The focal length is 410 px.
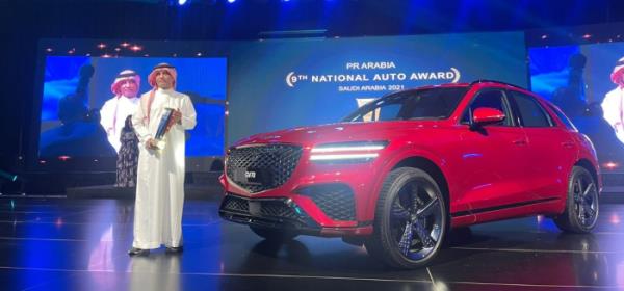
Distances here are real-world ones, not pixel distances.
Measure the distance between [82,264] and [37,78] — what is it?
9.35m

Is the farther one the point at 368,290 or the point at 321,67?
the point at 321,67

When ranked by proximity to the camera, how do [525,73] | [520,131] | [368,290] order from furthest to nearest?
[525,73], [520,131], [368,290]

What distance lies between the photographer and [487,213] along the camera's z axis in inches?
133

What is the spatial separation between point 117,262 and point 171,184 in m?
0.72

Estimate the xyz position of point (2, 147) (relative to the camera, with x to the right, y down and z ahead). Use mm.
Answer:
(-8026, 40, 10602)

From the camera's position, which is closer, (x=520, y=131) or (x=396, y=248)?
(x=396, y=248)

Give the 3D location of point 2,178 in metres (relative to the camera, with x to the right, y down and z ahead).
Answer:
(-7.50, 0.79, 9.91)

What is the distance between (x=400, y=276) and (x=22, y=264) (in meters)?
2.82

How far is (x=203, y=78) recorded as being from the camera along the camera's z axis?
1042cm

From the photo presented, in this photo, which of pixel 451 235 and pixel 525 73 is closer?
pixel 451 235

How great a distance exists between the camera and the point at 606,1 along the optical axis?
9.50 m

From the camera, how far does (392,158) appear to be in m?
2.83

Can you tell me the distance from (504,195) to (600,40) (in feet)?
26.5

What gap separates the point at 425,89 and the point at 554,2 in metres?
7.85

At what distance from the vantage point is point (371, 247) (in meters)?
2.78

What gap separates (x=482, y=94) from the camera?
12.4 ft

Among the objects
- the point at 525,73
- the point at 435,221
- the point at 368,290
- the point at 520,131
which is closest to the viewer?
the point at 368,290

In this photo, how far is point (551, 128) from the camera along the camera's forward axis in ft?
13.8

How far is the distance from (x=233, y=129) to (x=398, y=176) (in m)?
7.52

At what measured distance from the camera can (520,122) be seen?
3893mm

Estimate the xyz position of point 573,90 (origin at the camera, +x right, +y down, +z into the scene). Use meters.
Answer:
(6.00, -1.25, 9.38)

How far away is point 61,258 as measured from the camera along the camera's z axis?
3.31 m
